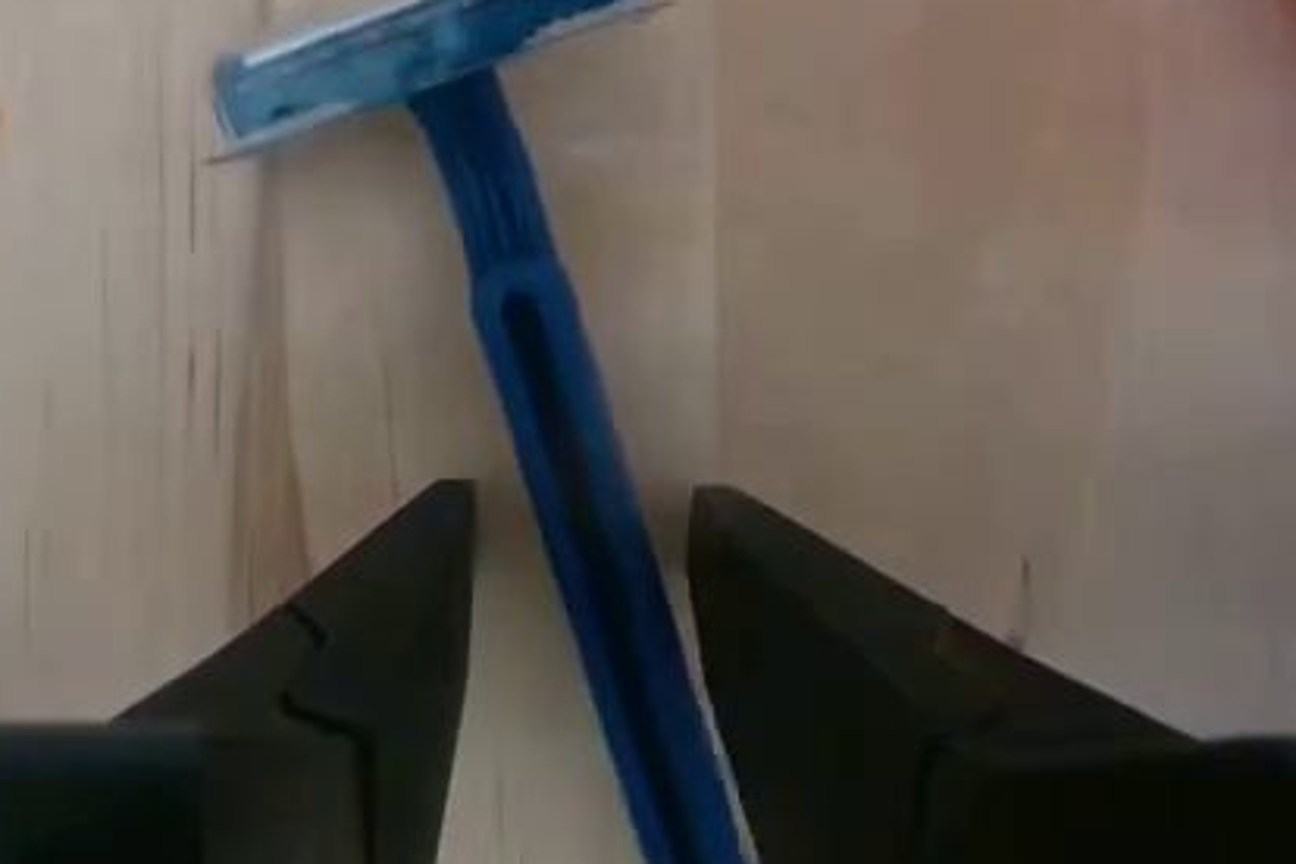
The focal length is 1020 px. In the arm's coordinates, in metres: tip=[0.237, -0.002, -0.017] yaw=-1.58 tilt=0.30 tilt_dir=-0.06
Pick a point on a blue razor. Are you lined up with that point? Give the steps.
Blue razor: pixel (505, 327)
Going straight down, the gripper lands at: (605, 518)
Gap right in the image: about -0.010 m
Gap up in the image: about 0.021 m
Image right, in the arm's axes = (cos(yaw), sin(yaw)) = (cos(-1.58), sin(-1.58)) = (-0.009, -1.000)
Image up, in the arm's axes = (-sin(yaw), cos(yaw)) = (1.000, -0.009)
Move = gap right * image right + gap up * image up = -0.010 * (-0.009, -1.000) + 0.021 * (1.000, -0.009) = (0.021, 0.010) m
Target = tip + move = (0.237, -0.002) + (0.021, 0.010) = (0.258, 0.008) m
Length of the move = sqrt(0.021^2 + 0.010^2) = 0.023 m
Lined up (within 0.02 m)? 0.023 >= 0.02, so no
